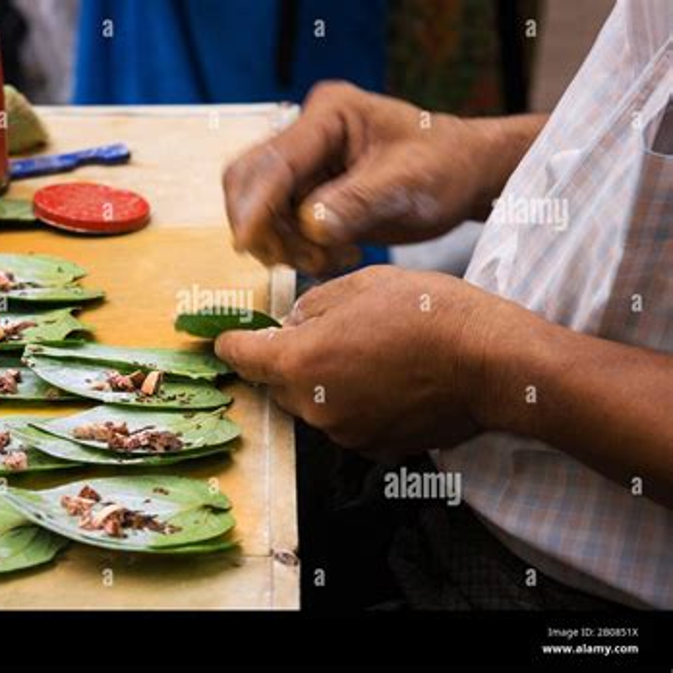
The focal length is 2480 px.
Check the length of the red plastic lid at pixel column 91, row 207. Answer in metres.
Best guess, 0.07 m.
What is the distance between the camera and the red plastic lid at pixel column 91, row 207 in metres?
The camera is 1.50 m from the red plastic lid at pixel column 91, row 207.
